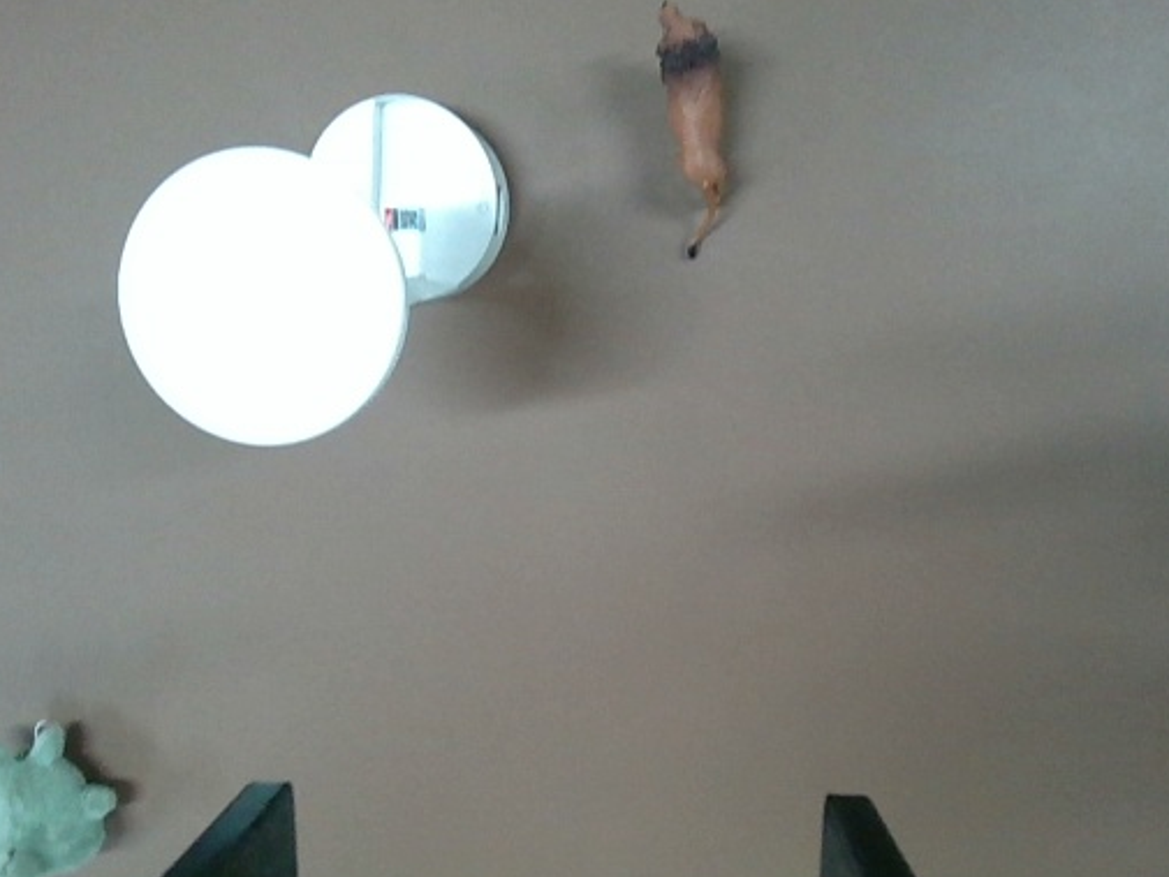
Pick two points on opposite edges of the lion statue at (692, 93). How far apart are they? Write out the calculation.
Actual size ≈ 12.0 cm
Opposite edges: (683, 14), (710, 230)
Size in the image = sqrt((710 - 683)^2 + (230 - 14)^2) = 218 px
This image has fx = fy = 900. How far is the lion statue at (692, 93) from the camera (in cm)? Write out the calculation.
Distance from the camera = focal length * actual size / size in the image = 900 * 12.0 / 218 = 49.5 cm
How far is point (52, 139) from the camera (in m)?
0.57
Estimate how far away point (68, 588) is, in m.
0.64
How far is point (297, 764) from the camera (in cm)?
66.3
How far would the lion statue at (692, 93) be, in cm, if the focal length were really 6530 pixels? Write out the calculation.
Distance from the camera = focal length * actual size / size in the image = 6530 * 12.0 / 218 = 359.4 cm
